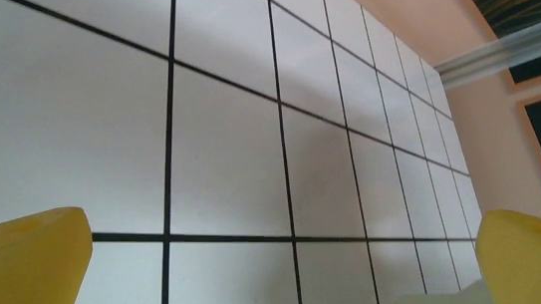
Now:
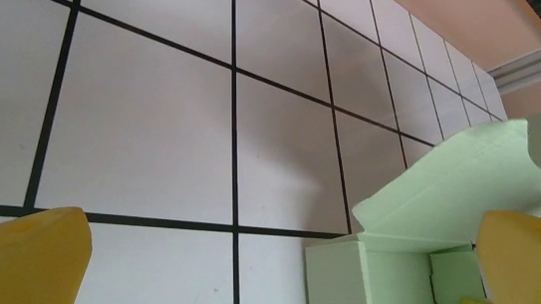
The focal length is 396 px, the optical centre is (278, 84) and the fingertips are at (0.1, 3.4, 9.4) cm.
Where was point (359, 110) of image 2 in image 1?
[305, 104]
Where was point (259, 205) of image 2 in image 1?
[194, 211]
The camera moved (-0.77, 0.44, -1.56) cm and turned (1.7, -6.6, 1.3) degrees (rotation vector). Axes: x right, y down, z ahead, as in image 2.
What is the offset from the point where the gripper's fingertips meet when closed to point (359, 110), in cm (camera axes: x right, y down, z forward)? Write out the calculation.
Same point in image 1: (305, 104)
Lens distortion: small
With the camera's turn undone = (305, 104) rotated by (-1.7, 6.6, -1.3) degrees = (352, 115)
Disparity in x = 352 - 359 = -7 px, too small to triangulate
Estimated depth: about 34.7 cm
Right of the camera = (x - centre x) * depth / focal length = (359 - 278) * 34.7 / 396 = 7.1 cm
Down from the camera = (y - centre y) * depth / focal length = (110 - 84) * 34.7 / 396 = 2.3 cm
From the fingertips = (right, down, depth) - fingertips = (7.1, 2.3, 34.7) - (0.1, 3.4, 9.4) = (7.0, -1.1, 25.3) cm
Between the fingers? no
